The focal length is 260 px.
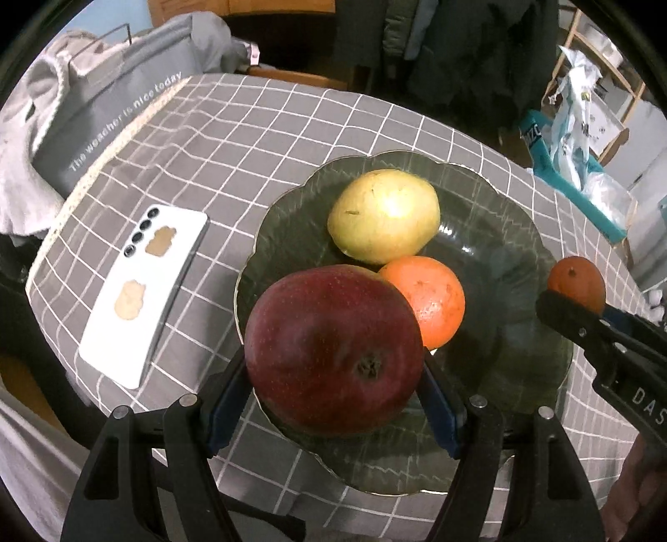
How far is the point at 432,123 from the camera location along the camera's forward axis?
24.7cm

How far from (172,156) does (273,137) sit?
11.8 cm

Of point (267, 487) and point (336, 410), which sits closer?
point (336, 410)

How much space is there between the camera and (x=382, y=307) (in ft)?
0.26

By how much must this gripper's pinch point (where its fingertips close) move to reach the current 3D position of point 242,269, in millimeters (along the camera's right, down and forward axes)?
(-50, -42, 8)

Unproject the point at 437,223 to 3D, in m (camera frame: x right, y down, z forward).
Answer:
(0.075, -0.041, 0.167)

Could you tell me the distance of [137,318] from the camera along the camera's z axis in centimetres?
14.9

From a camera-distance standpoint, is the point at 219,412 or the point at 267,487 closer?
the point at 219,412

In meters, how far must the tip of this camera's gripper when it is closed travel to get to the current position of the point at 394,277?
0.06

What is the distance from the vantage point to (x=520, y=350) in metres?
0.16

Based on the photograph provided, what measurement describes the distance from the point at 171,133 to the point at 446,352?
37.4cm

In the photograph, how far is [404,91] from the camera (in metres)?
0.43

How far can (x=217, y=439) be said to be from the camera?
60 millimetres

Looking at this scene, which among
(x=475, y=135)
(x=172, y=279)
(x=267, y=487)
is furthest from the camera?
(x=475, y=135)

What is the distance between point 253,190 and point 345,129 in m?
0.12

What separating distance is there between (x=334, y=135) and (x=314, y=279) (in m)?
0.22

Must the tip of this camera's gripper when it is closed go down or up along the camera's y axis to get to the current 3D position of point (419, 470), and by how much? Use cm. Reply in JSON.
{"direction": "down", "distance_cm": 9.4}

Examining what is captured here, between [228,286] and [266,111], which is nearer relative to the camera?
[228,286]

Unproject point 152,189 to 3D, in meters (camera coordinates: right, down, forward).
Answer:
(-0.186, -0.096, 0.204)

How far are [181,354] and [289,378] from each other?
5.09 inches

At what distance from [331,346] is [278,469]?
0.387 ft

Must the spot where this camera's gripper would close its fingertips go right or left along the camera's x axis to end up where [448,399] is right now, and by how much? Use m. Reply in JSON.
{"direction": "right", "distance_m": 0.038}

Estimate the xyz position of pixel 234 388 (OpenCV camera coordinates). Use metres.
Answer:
(-0.034, 0.037, 0.078)

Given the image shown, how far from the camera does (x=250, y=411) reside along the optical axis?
5.69 inches

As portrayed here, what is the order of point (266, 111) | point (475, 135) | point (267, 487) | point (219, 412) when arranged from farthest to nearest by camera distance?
point (475, 135)
point (266, 111)
point (267, 487)
point (219, 412)

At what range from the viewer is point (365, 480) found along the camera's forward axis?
0.10 meters

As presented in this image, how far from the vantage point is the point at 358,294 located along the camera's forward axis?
80 millimetres
